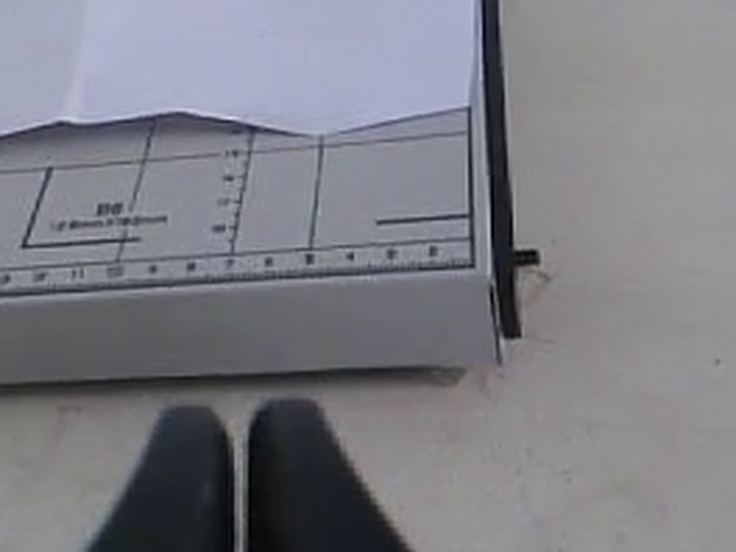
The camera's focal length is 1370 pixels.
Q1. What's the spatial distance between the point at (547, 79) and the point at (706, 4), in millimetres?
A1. 60 millimetres

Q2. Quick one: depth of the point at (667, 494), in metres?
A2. 0.321 metres

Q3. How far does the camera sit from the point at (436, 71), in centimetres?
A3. 38.1 centimetres

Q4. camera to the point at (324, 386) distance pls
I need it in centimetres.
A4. 35.6 centimetres

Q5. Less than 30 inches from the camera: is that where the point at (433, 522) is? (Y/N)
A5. Y

